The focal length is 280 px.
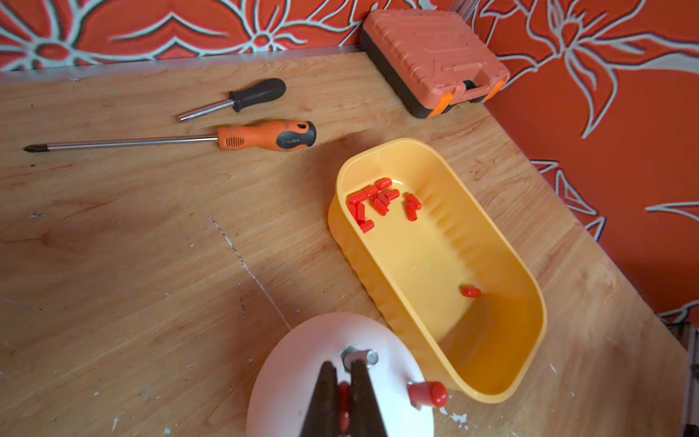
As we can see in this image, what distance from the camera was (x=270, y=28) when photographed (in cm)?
40.5

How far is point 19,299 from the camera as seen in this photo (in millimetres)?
191

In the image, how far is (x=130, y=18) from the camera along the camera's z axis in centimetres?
29.4

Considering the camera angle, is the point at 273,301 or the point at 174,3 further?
the point at 174,3

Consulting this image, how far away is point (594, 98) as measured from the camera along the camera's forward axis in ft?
1.760

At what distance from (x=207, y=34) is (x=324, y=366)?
41.5 centimetres

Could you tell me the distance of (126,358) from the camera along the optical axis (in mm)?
201

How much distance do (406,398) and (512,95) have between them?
681 mm

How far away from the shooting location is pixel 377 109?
0.446 meters

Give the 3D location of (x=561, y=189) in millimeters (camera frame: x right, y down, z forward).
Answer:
(463, -59, 627)

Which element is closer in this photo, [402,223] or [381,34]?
[402,223]

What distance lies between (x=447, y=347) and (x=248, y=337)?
0.208m

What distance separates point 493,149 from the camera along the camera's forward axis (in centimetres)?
53.5

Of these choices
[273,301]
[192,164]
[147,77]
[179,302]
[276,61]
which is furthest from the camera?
[276,61]

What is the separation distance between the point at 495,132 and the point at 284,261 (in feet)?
1.645

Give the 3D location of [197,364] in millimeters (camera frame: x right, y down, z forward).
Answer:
(-119, 107, 216)

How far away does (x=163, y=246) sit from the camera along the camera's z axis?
0.794 ft

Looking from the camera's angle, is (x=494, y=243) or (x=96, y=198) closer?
(x=96, y=198)

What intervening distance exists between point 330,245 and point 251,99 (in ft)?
0.628

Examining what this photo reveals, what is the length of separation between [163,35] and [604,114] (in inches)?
28.63

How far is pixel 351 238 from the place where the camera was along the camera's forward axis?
273mm

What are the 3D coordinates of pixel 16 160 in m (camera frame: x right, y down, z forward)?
(-0.276, -0.044, 0.225)

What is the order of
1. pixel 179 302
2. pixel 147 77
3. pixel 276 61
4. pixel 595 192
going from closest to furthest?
pixel 179 302, pixel 147 77, pixel 276 61, pixel 595 192
